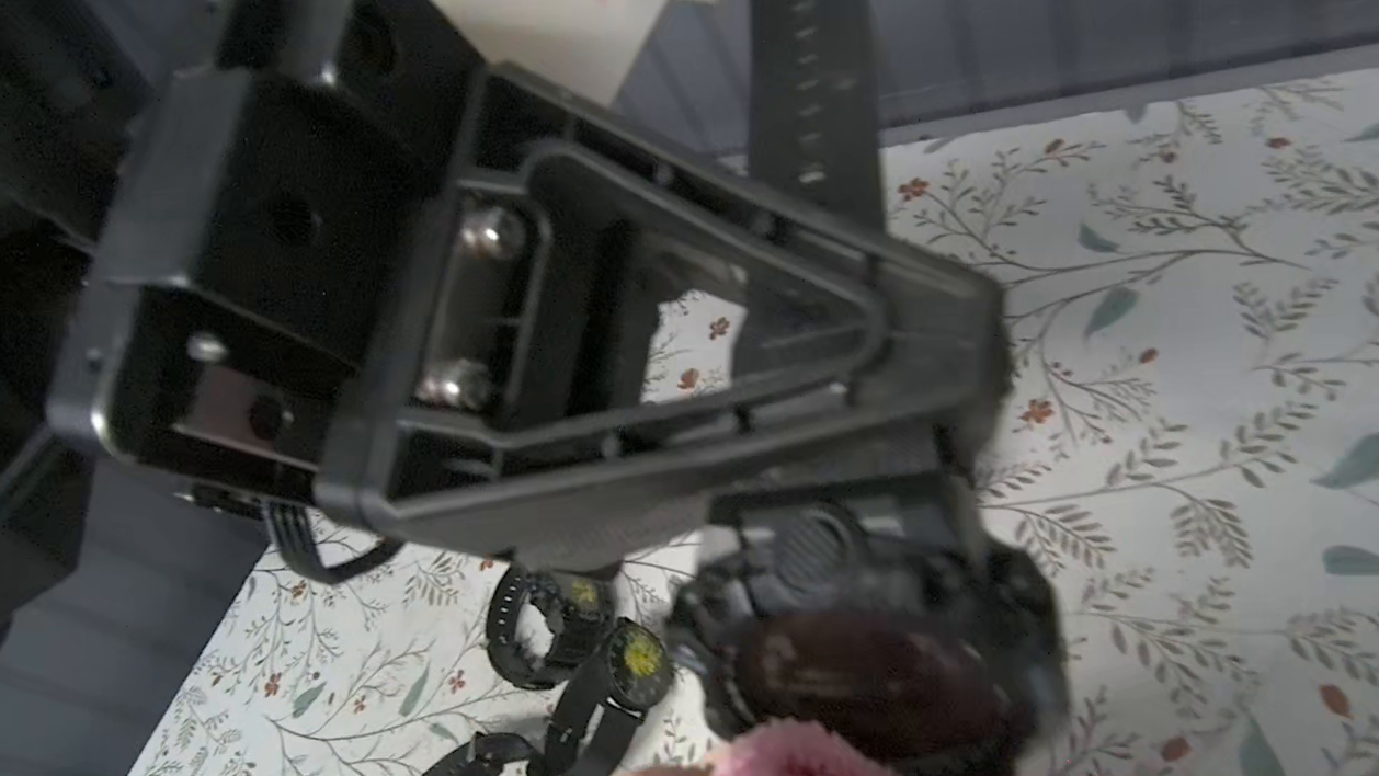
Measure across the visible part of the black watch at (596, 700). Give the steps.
True size ~ 4.3 cm
Edges: (569, 682), (637, 728)
Size in pixels = sqrt((637 - 569)**2 + (728 - 682)**2) = 82 px
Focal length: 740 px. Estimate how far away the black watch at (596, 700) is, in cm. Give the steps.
Distance from the camera = focal length * true size / size in pixels = 740 * 4.3 / 82 = 38.8 cm
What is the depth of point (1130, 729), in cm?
27.3
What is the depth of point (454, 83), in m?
0.11
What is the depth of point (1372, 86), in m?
0.35
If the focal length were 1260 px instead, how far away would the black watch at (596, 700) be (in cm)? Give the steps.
Distance from the camera = focal length * true size / size in pixels = 1260 * 4.3 / 82 = 66.1 cm
